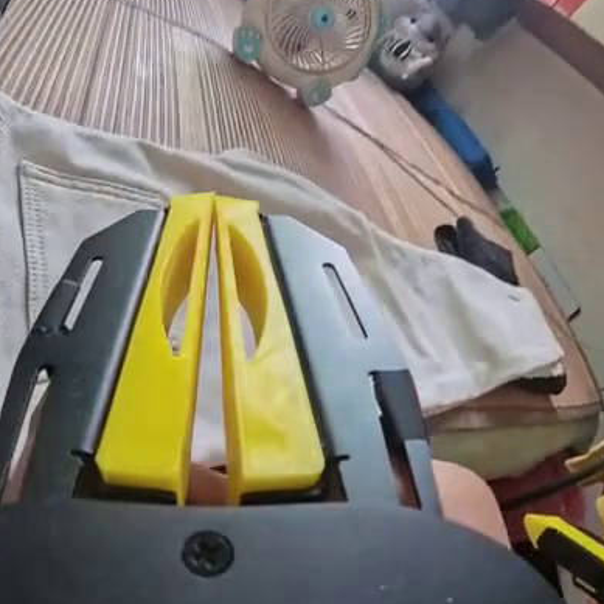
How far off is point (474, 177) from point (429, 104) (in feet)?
1.513

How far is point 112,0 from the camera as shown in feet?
2.064

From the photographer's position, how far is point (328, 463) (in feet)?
0.237

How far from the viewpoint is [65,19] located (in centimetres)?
48.9

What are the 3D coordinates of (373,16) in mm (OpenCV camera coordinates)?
(188, -628, 852)

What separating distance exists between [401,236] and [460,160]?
1.284m

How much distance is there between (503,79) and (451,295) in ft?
5.905

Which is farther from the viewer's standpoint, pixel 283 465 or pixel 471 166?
pixel 471 166

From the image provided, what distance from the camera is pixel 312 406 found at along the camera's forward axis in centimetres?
7.8

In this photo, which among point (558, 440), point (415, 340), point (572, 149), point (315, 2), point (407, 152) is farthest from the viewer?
point (572, 149)

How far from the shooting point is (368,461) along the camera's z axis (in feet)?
0.235

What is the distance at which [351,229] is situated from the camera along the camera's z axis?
621mm

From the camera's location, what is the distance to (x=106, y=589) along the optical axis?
4.6 centimetres

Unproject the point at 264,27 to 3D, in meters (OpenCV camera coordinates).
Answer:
(-0.060, -0.569, 0.794)

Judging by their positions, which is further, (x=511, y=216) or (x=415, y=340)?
(x=511, y=216)

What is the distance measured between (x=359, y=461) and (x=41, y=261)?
11.01 inches

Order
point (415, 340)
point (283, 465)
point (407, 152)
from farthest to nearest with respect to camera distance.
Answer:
point (407, 152) → point (415, 340) → point (283, 465)

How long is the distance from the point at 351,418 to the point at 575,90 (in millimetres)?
2297

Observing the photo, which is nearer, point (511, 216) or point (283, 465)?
point (283, 465)

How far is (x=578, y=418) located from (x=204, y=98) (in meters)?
1.223

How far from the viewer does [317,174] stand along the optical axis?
0.751 m

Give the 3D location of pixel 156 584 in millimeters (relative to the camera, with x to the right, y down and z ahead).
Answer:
(-16, 37, 48)

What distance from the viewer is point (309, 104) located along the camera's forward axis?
92.7cm
